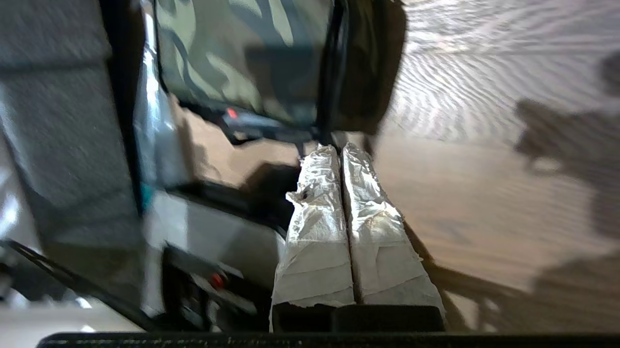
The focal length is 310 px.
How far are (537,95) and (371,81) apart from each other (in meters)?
0.23

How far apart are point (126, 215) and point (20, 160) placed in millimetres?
269

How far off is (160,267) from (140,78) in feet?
1.73

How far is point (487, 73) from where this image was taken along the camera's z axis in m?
0.45

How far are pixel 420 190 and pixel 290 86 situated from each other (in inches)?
11.43

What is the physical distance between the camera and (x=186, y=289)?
54.4cm

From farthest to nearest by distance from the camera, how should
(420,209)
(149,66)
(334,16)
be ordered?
(149,66) > (420,209) > (334,16)

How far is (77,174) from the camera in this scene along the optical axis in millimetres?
729

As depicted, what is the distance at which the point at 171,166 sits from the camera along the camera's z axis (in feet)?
2.75

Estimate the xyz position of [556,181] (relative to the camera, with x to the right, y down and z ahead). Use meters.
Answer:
(0.348, 0.009, 0.443)

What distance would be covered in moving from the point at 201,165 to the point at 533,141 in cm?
71.0

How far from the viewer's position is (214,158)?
0.79m

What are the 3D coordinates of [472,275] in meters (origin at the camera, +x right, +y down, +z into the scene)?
(0.279, 0.177, 0.544)

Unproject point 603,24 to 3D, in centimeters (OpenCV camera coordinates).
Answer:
(35.2, -18.1, 37.8)

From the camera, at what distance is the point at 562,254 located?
0.47 meters

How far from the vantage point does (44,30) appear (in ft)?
2.00

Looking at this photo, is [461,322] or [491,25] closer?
[491,25]

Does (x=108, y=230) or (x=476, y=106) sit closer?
(x=476, y=106)

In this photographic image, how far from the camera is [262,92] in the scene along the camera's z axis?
44.5cm

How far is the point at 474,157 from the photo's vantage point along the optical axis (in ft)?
1.60

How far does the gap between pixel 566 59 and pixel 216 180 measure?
0.72 metres

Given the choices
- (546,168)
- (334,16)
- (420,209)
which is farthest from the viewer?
(420,209)

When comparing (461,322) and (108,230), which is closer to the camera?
(461,322)
